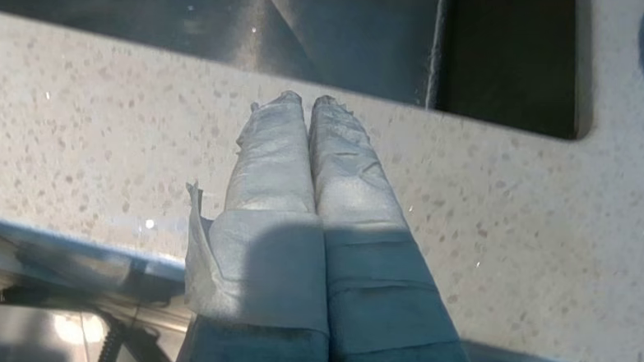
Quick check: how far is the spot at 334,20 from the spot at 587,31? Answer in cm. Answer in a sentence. Taking depth into account, the spot at 334,20 and the spot at 587,31 are 28.2 centimeters apart.
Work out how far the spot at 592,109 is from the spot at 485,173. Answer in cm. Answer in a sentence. The spot at 485,173 lies at a distance from the spot at 592,109 of about 7.0 centimeters.
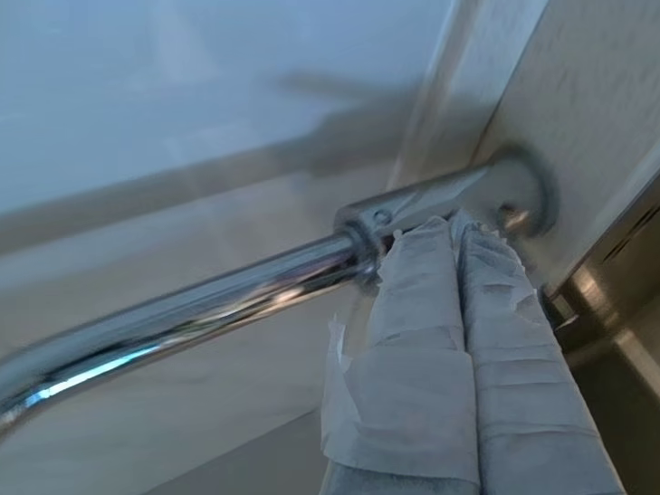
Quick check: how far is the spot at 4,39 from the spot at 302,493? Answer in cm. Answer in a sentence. Taking depth into account, the spot at 4,39 and the spot at 302,493 are 50.6 centimeters apart.
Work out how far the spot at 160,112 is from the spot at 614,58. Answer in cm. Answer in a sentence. The spot at 614,58 lies at a distance from the spot at 160,112 of about 18.4 centimeters.
